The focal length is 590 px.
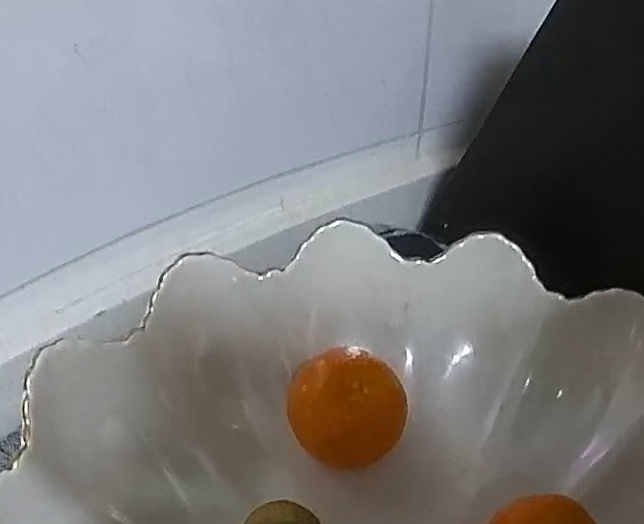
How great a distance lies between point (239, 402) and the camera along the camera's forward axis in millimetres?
213

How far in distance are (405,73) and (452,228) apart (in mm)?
87

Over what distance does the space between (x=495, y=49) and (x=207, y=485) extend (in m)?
0.295

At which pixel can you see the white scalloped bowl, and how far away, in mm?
(614,347), 212 mm

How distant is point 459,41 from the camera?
313mm

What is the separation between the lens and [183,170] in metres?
0.250

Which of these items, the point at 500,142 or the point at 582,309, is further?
the point at 500,142

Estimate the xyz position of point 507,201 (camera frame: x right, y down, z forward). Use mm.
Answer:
(87, -32, 270)

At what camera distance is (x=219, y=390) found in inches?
8.31

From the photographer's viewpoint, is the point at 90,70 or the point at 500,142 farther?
the point at 500,142

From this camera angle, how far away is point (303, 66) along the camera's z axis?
26.0cm

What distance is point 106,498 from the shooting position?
0.174m

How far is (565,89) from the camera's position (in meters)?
0.222

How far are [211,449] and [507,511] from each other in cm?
10.8

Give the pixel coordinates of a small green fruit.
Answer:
[278,520]

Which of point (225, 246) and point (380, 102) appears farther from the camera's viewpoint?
point (380, 102)

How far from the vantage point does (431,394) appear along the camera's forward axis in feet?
0.759

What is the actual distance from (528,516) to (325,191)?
0.619ft

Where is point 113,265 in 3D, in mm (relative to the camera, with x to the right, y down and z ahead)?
(-90, -1, 245)
